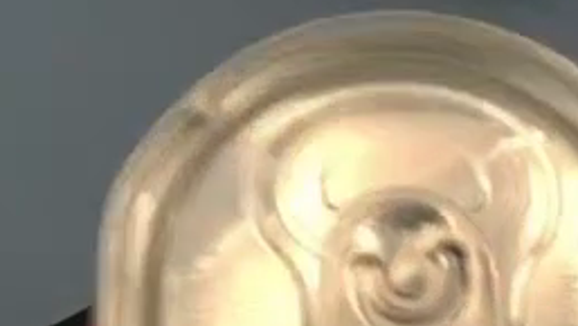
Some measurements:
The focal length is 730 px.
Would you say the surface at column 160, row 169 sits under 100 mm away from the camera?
Yes
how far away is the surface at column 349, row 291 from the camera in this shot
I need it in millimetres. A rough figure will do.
About 72 mm
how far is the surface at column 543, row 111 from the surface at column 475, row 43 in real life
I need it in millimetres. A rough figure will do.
About 11 mm
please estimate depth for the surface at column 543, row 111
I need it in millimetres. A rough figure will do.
About 80 mm
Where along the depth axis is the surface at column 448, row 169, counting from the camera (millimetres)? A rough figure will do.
About 77 mm
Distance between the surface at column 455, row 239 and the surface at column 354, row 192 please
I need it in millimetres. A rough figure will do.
About 11 mm
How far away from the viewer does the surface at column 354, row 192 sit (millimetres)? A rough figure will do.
About 76 mm
